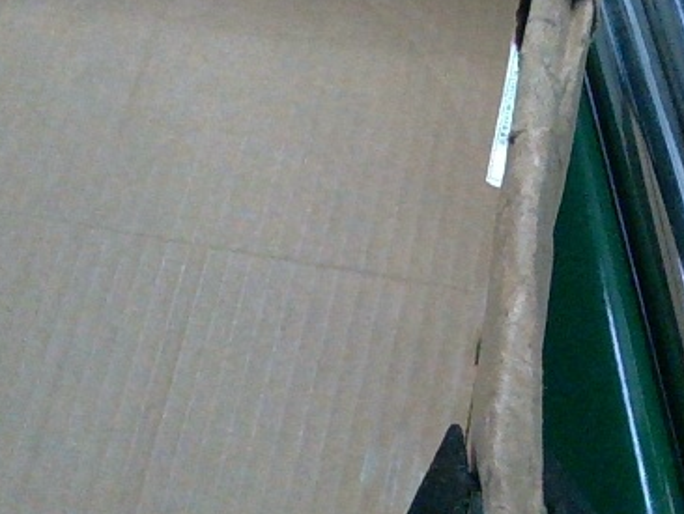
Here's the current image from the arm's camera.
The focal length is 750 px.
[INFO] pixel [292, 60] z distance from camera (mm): 305
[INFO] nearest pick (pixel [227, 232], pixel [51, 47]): pixel [227, 232]
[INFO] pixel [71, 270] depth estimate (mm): 286
